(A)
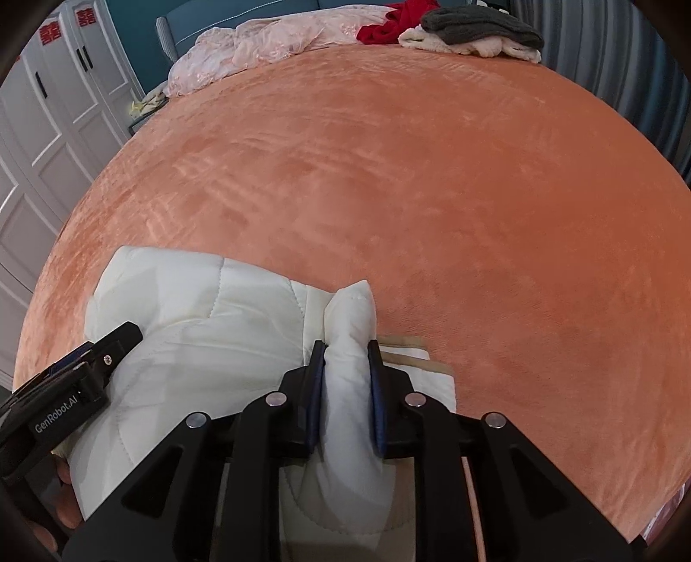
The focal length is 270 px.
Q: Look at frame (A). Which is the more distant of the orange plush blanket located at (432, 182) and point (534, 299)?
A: the orange plush blanket located at (432, 182)
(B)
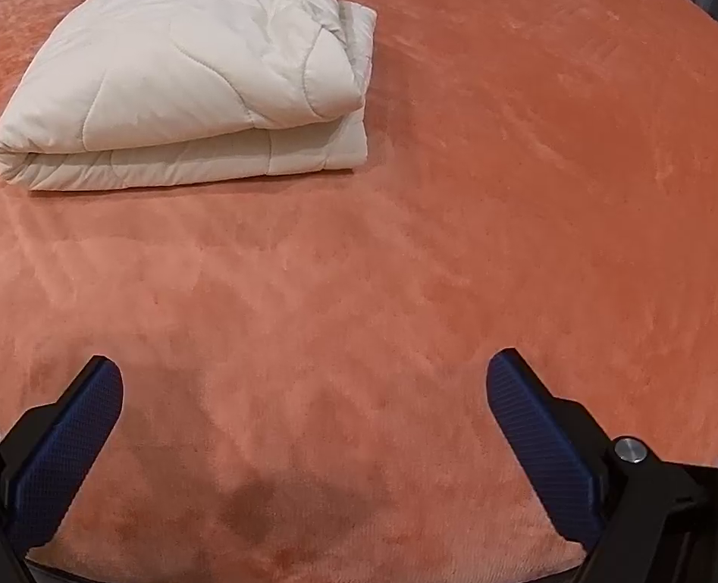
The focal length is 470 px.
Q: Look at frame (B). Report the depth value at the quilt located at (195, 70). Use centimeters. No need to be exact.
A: 23 centimeters
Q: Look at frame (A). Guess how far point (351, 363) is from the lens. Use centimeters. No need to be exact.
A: 10 centimeters
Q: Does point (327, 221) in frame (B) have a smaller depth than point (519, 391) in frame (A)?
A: nope
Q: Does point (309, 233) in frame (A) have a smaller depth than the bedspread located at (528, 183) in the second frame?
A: yep
